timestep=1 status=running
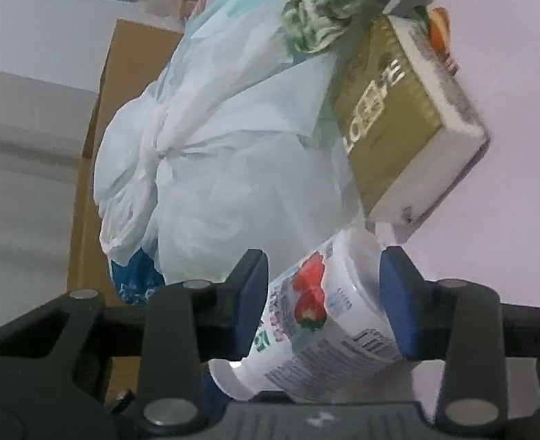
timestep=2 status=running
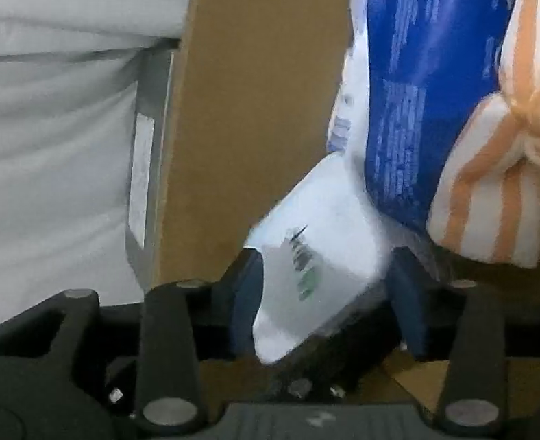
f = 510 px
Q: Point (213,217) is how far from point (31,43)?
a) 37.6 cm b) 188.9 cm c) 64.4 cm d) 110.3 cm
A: d
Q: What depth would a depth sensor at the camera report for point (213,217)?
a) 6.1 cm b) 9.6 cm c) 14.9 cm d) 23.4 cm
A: d
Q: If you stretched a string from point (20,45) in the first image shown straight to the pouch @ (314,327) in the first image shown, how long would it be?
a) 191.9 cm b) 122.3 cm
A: a
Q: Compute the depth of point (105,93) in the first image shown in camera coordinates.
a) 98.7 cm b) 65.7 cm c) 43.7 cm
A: c
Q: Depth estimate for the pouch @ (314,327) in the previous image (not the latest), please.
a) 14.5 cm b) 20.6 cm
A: a
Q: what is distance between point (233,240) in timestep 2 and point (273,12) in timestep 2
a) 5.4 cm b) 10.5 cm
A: b
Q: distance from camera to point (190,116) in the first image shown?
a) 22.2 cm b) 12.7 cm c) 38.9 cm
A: a
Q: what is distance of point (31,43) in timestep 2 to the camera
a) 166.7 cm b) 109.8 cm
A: b
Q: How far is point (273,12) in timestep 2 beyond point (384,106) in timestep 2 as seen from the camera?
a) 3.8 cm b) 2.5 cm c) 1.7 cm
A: a
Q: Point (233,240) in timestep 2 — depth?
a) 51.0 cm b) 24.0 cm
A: b
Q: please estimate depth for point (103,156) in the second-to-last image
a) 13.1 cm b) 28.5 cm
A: b
